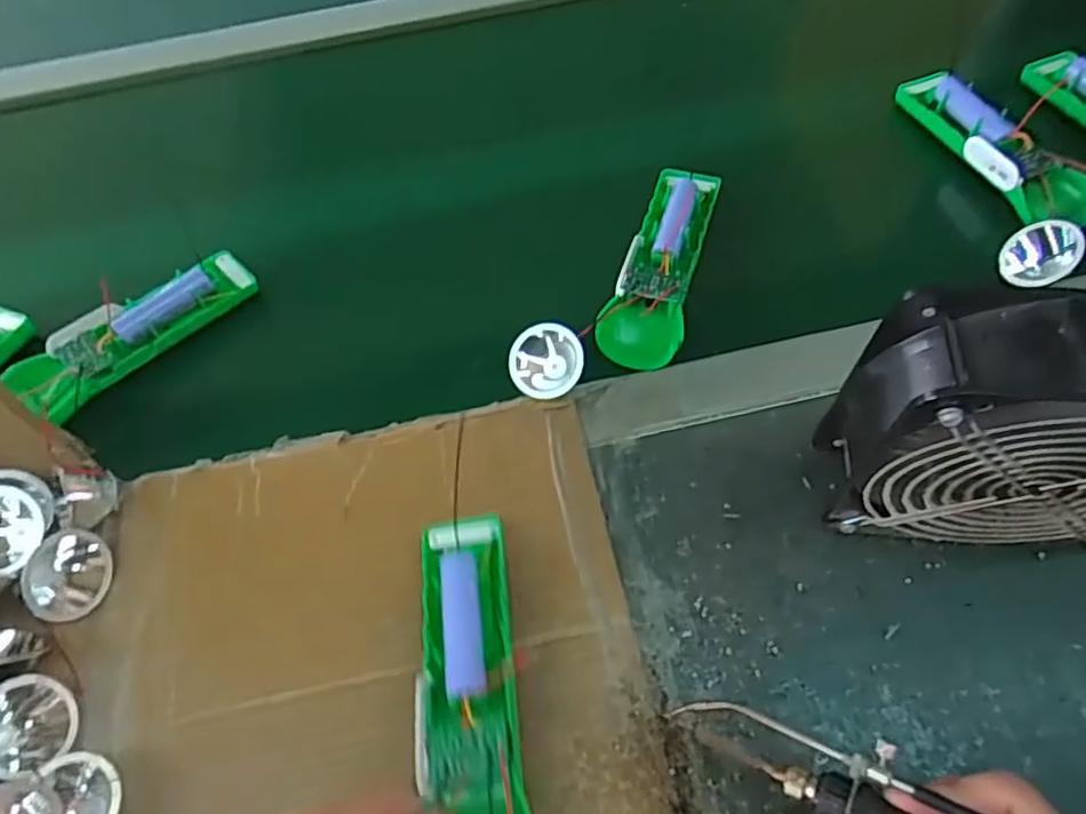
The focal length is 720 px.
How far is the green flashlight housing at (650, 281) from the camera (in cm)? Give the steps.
Endpoints: (680, 170), (629, 369)
Physical span ≈ 13.5 cm
Span in the image = √((680 - 629)² + (369 - 170)²) = 205 px
Depth = focal length · physical span / span in the image = 720 · 13.5 / 205 = 47.4 cm
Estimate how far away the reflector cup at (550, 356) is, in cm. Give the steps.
Endpoints: (545, 322), (545, 400)
Physical span ≈ 4.8 cm
Span in the image = 400 - 322 = 78 px
Depth = focal length · physical span / span in the image = 720 · 4.8 / 78 = 44.3 cm
